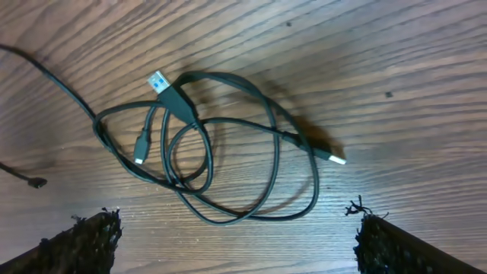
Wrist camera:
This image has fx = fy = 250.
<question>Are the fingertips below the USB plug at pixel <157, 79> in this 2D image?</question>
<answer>yes</answer>
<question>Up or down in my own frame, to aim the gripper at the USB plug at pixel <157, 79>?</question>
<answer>up</answer>
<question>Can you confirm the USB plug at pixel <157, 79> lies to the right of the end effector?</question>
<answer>no</answer>
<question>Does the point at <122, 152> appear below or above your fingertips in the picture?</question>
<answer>above</answer>
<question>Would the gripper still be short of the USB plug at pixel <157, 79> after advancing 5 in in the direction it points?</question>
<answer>no</answer>
